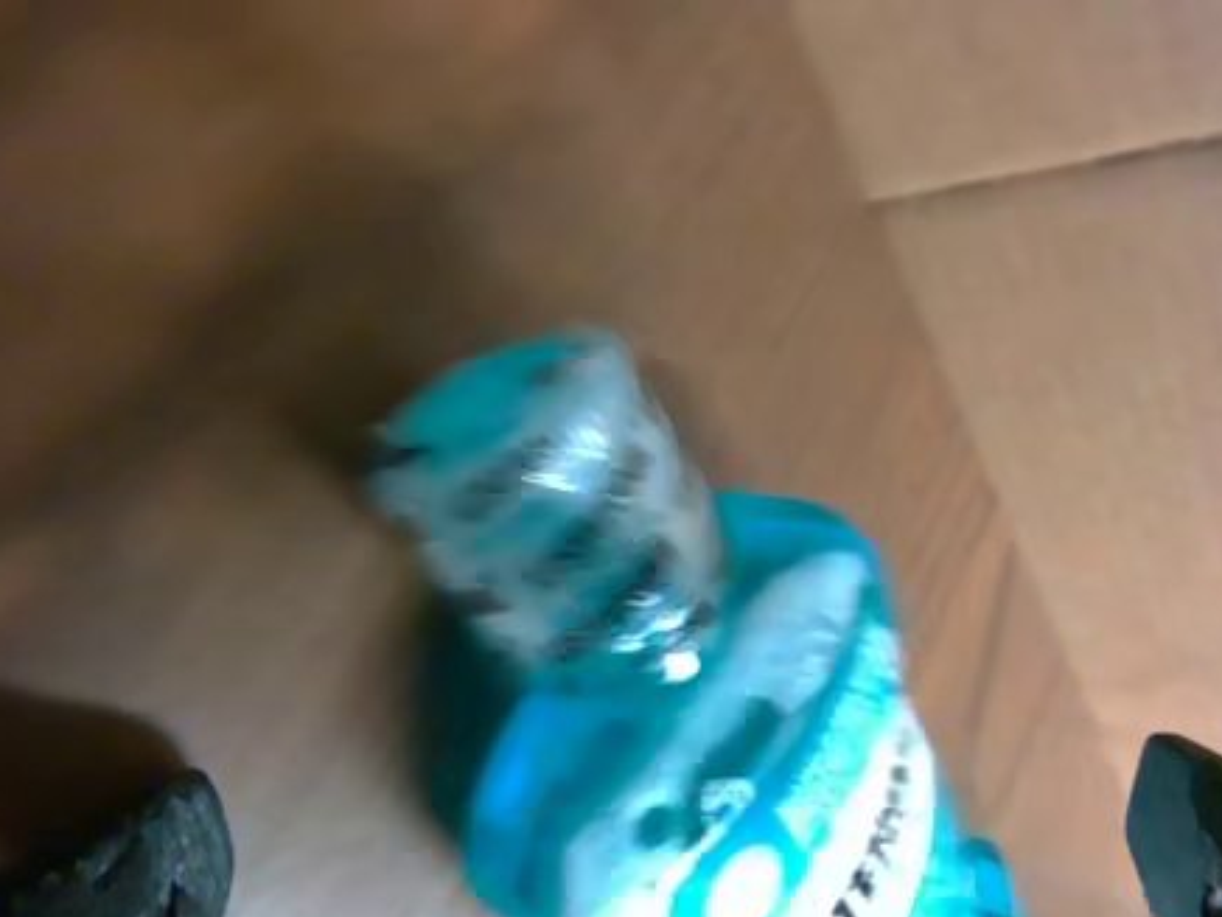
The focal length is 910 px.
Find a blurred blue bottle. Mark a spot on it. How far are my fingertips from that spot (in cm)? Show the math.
Where the fingertips would meet: at (645, 834), depth ≈ 9.5 cm
Blurred blue bottle: at (685, 758), depth ≈ 10.4 cm
Forward = object depth − fingertip depth = 10.4 − 9.5 = 0.9 cm
Right of the fingertips ≈ 0.4 cm
Down from the fingertips ≈ -0.5 cm
Straight-line distance = √(forward² + right² + down²) = √(0.9² + 0.4² + (-0.5)²) = 1.1 cm
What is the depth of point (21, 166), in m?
0.086
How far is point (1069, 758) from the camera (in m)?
0.313
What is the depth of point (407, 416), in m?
0.094
